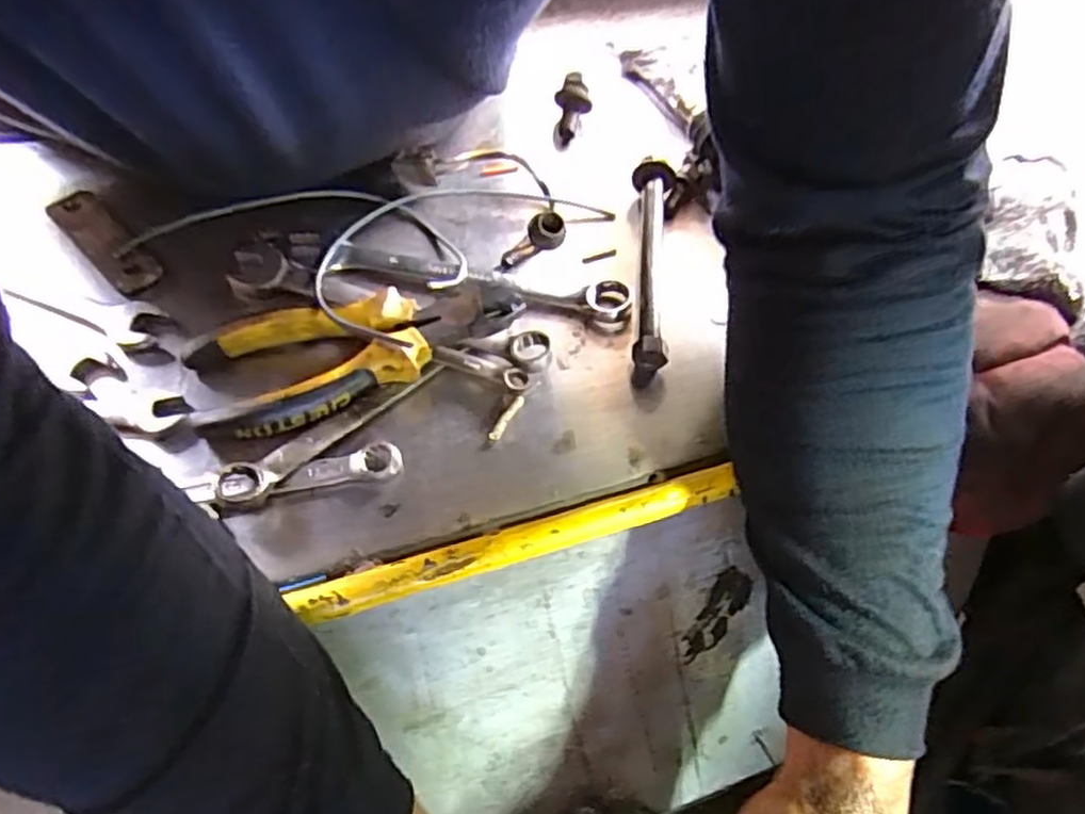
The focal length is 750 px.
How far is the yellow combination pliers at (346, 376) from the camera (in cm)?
35.6
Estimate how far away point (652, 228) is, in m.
0.39
